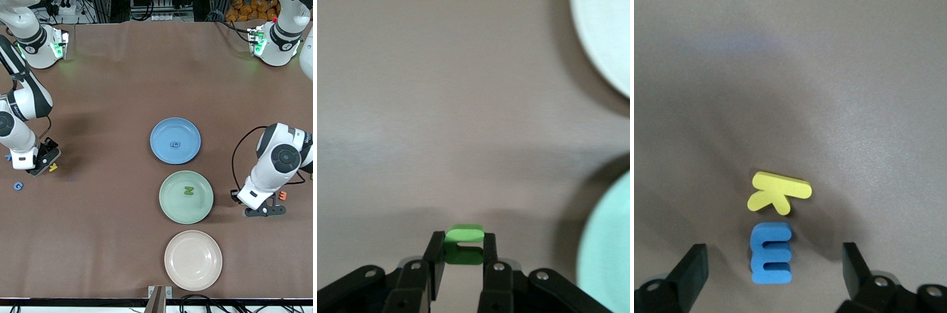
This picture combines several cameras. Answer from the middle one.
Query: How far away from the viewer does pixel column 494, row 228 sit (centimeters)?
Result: It's roughly 21.8cm from the lens.
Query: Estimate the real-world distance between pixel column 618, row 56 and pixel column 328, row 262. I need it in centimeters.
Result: Just about 30.2cm.
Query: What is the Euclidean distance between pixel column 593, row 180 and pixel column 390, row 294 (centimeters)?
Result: Best guess: 18.7cm.
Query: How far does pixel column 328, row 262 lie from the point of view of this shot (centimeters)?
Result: Pixel column 328, row 262 sits about 21.8cm away.
